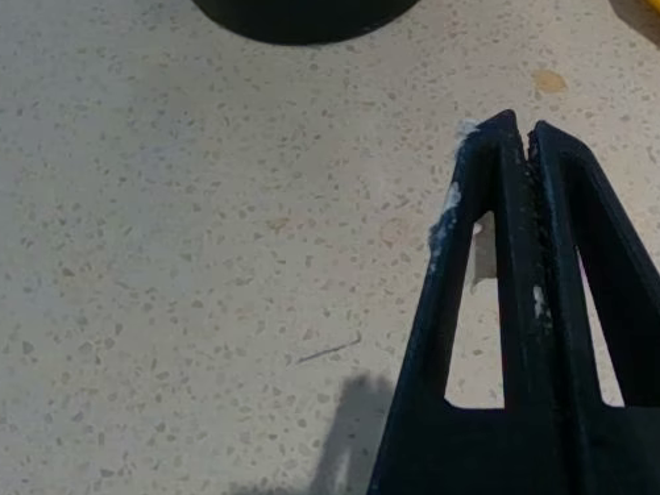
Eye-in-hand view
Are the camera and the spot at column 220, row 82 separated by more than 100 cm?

no

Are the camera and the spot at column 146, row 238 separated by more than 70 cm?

no

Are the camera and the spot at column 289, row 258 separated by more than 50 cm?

no

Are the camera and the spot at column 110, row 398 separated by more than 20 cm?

yes

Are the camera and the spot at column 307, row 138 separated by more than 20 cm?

yes

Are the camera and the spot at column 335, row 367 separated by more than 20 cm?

yes

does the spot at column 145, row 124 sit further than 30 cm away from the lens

yes

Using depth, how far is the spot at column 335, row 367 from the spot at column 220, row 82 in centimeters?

about 14.4 cm

